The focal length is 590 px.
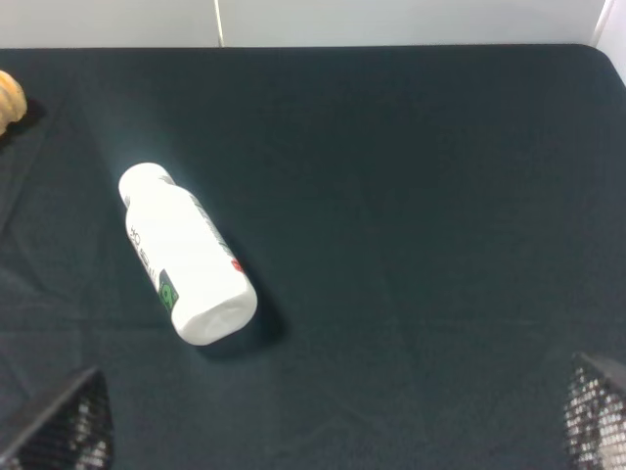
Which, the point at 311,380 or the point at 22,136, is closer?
the point at 311,380

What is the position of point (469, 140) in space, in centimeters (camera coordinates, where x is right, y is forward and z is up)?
(13.6, 52.9, 8.4)

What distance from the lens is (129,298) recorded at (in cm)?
41.4

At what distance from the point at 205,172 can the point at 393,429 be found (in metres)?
0.260

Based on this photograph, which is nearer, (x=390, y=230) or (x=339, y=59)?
(x=390, y=230)

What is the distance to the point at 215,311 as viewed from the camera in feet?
1.204

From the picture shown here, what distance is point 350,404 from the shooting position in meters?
0.364

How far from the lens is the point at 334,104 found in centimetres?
56.3

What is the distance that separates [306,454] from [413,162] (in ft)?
0.875

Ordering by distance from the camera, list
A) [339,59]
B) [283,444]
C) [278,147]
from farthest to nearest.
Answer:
[339,59], [278,147], [283,444]

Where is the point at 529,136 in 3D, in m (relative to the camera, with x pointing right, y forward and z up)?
(0.190, 0.533, 0.088)

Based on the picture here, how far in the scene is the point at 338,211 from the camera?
471 mm

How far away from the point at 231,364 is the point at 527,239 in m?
0.240

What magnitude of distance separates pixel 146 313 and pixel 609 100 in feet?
1.519

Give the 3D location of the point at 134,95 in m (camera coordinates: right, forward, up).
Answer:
(-0.171, 0.567, 0.133)

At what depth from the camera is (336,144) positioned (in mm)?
524

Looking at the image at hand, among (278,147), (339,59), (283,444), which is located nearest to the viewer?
(283,444)

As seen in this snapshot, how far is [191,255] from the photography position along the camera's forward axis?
0.383 m

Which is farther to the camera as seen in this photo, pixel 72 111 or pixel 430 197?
pixel 72 111

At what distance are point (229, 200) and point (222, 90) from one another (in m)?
0.149

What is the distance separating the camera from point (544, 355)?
0.388 metres

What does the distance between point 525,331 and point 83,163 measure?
1.221ft

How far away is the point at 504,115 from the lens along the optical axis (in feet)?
1.818
